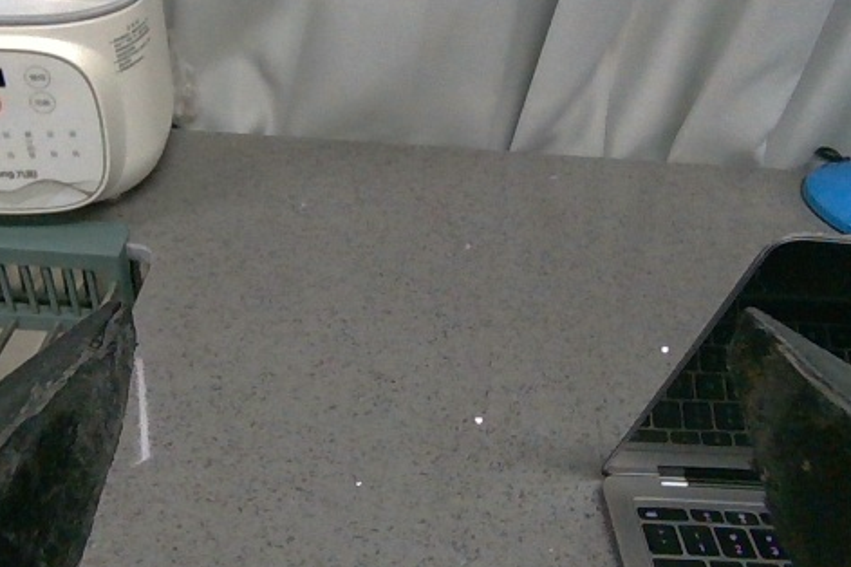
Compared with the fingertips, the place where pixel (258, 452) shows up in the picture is lower.
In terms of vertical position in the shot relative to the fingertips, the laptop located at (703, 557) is further down.
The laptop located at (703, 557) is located 34.8 centimetres from the end effector's fingertips.
